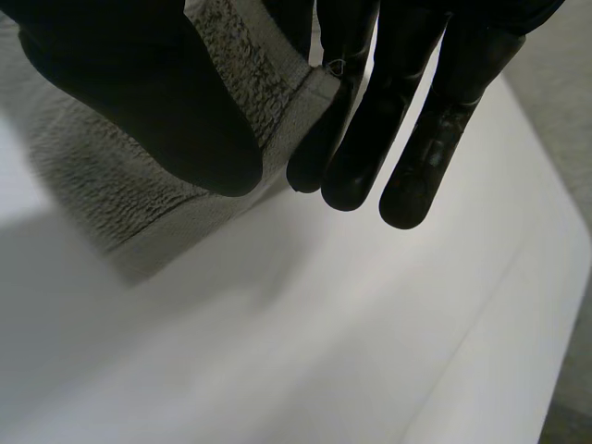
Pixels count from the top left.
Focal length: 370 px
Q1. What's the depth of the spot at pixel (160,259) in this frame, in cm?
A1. ~17.8 cm

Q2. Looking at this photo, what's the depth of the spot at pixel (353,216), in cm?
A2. ~27.0 cm

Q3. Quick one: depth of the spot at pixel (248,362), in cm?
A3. ~19.0 cm

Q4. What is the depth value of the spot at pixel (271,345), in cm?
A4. ~20.1 cm

